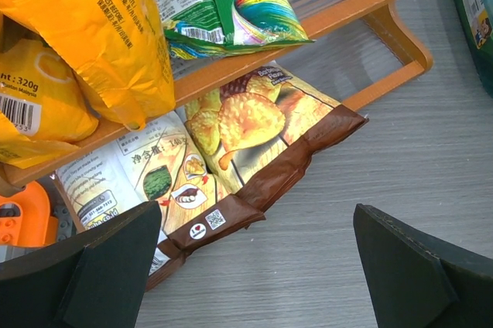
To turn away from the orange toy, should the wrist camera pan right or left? right
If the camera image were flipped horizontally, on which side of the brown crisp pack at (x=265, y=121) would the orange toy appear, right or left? right
